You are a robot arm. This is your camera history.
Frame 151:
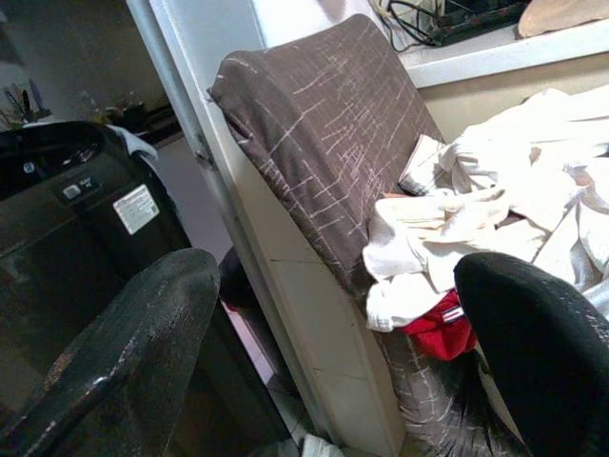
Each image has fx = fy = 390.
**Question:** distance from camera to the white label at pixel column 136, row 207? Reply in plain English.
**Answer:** The z-distance from the camera to the white label at pixel column 136, row 207 is 543 mm.

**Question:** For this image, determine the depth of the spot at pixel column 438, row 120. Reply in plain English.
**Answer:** The camera is separated from the spot at pixel column 438, row 120 by 667 mm.

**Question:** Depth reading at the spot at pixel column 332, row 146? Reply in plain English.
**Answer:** In camera coordinates, the spot at pixel column 332, row 146 has a depth of 400 mm.

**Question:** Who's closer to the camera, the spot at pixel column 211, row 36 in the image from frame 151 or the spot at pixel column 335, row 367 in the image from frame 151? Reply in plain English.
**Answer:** The nearer to the camera, of the spot at pixel column 211, row 36 in the image from frame 151 and the spot at pixel column 335, row 367 in the image from frame 151, is the spot at pixel column 211, row 36 in the image from frame 151.

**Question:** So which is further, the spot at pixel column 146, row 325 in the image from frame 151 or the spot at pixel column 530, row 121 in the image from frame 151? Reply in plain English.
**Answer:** When the spot at pixel column 146, row 325 in the image from frame 151 and the spot at pixel column 530, row 121 in the image from frame 151 are compared by camera distance, the farther is the spot at pixel column 530, row 121 in the image from frame 151.

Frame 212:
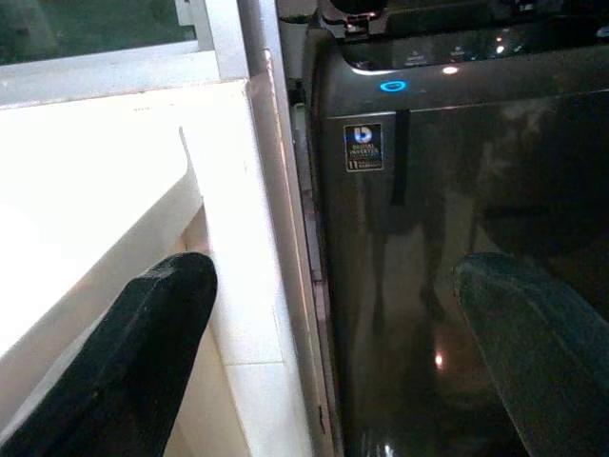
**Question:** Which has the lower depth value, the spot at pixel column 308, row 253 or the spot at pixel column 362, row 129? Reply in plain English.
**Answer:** Comparing the spot at pixel column 308, row 253 with the spot at pixel column 362, row 129, the nearer to the camera is the spot at pixel column 362, row 129.

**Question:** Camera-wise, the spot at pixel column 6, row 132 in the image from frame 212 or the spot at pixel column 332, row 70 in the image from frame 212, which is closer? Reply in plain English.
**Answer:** Between the spot at pixel column 6, row 132 in the image from frame 212 and the spot at pixel column 332, row 70 in the image from frame 212, the one that comes first in depth is the spot at pixel column 6, row 132 in the image from frame 212.

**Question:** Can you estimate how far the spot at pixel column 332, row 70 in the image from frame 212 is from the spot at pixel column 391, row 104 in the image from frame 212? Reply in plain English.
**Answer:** The 3D distance between the spot at pixel column 391, row 104 in the image from frame 212 and the spot at pixel column 332, row 70 in the image from frame 212 comes to 81 mm.

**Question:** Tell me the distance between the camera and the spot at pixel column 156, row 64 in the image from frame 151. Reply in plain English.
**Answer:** The photo places the spot at pixel column 156, row 64 in the image from frame 151 at a depth of 546 mm.

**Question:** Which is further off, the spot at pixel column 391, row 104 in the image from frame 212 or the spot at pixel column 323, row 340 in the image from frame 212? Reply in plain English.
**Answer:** Measured from the camera, the farther of the spot at pixel column 391, row 104 in the image from frame 212 and the spot at pixel column 323, row 340 in the image from frame 212 is the spot at pixel column 323, row 340 in the image from frame 212.

